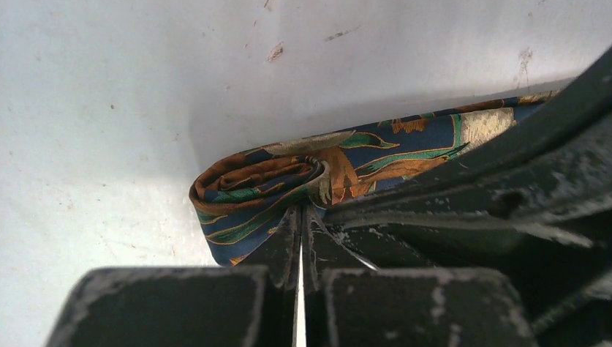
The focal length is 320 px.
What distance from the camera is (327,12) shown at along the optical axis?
0.471ft

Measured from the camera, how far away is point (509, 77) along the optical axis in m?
0.19

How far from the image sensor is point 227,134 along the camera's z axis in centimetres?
15.3

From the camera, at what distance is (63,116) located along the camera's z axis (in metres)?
0.13

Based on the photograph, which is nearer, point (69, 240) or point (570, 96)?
point (570, 96)

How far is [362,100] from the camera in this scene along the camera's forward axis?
16.7 cm

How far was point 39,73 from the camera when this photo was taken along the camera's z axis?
12.2 cm

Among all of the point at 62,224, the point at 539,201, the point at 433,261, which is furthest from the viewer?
the point at 62,224

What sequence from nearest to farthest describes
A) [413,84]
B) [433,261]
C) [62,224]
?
1. [433,261]
2. [62,224]
3. [413,84]

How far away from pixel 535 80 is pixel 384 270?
22.2cm

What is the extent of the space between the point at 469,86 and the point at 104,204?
0.676 ft

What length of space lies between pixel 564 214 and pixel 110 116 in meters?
0.16

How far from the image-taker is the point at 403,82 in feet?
0.56

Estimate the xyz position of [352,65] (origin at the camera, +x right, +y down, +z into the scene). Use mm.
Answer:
(23, -54, 157)

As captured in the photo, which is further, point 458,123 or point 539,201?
point 458,123

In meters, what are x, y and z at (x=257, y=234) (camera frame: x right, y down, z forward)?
(-0.022, 0.027, 0.142)

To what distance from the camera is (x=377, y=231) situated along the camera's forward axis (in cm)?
11.7

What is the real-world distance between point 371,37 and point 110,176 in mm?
141

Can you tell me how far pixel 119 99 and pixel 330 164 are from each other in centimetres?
10.1

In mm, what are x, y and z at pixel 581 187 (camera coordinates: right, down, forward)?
(59, 3, 66)

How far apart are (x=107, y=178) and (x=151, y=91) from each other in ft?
0.15

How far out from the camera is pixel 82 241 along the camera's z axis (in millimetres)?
153

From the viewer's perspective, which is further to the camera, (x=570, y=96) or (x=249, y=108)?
(x=249, y=108)
